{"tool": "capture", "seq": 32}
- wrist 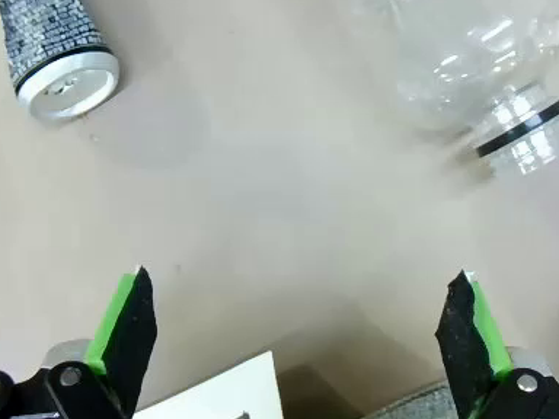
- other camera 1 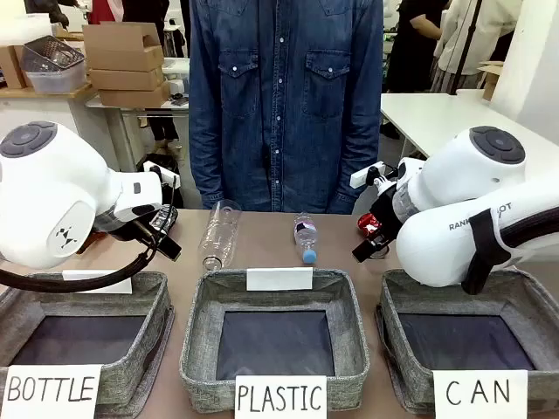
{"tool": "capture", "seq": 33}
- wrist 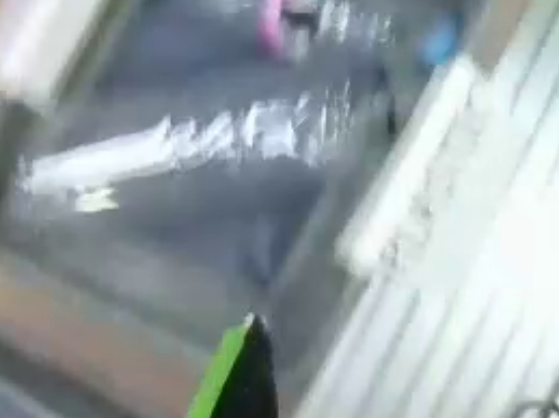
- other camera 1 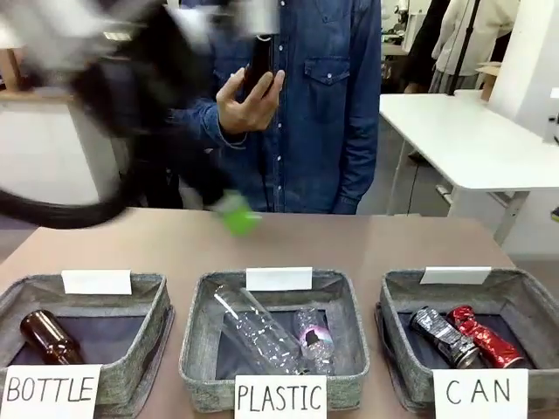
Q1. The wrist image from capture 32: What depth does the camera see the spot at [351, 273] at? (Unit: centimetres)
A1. 23.9 cm

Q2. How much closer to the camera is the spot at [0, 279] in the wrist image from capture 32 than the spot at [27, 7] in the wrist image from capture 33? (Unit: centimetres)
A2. 16.8 cm

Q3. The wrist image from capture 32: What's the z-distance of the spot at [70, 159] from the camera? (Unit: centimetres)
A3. 25.6 cm

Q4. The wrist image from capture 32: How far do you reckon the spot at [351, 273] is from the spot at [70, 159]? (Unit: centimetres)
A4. 15.1 cm

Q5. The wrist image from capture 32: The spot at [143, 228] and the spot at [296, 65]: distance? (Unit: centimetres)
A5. 10.7 cm

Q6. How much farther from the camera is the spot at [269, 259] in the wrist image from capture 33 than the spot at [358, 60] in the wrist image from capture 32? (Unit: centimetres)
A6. 25.9 cm

